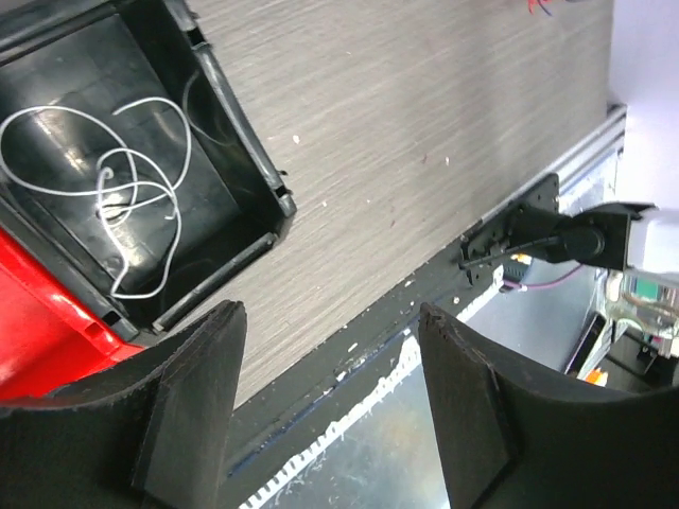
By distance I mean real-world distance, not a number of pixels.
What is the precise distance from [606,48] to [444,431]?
0.655 m

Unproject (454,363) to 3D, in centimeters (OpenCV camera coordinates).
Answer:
(2.8, 2.6, 10.3)

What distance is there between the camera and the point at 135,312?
25.2cm

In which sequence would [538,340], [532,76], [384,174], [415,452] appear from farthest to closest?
[538,340], [415,452], [532,76], [384,174]

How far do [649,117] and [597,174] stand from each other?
111 millimetres

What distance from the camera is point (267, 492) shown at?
1.382 ft

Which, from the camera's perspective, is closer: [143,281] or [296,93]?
[143,281]

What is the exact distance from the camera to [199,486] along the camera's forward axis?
0.097m

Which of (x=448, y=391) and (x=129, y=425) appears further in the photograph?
(x=448, y=391)

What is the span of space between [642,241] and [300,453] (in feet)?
1.342

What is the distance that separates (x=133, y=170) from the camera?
0.842 ft

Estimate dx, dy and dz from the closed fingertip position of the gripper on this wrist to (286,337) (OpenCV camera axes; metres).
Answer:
(-0.045, 0.055, 0.230)

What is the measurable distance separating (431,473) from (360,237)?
1.398 ft

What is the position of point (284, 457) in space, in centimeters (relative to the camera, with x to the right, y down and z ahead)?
(-5.7, 20.4, 42.1)

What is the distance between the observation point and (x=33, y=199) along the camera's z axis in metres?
0.231

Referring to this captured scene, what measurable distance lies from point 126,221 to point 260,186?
3.63 inches

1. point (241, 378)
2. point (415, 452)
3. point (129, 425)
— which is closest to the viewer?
point (129, 425)

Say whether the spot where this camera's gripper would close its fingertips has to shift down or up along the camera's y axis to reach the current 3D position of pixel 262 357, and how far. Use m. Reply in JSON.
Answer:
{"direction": "down", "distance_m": 0.072}

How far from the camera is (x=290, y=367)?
39.3 centimetres

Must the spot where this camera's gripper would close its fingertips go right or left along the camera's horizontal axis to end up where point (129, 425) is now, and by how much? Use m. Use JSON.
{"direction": "left", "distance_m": 0.029}

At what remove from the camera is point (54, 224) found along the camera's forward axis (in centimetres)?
23.7

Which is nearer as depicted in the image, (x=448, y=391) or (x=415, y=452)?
(x=448, y=391)

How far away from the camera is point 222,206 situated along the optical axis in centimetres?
30.1

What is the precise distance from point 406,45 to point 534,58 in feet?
0.676

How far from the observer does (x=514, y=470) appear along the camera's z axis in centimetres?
7.0

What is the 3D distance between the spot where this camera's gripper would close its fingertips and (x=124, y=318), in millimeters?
123

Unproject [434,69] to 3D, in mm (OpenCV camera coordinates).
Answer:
(88, -176, 389)
